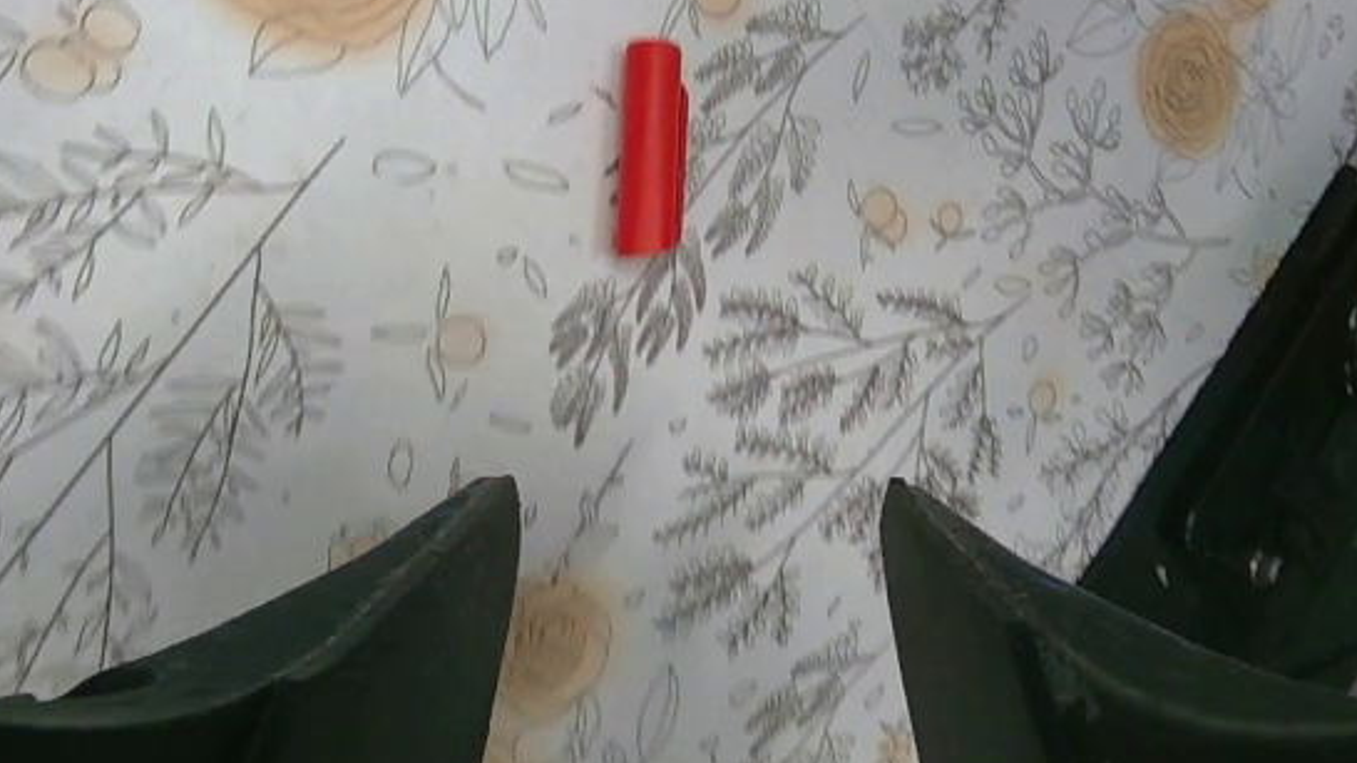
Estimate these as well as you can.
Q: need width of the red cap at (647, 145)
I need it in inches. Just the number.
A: 0.5
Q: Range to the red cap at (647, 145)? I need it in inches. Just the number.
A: 7.4
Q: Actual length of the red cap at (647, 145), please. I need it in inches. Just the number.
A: 1.6
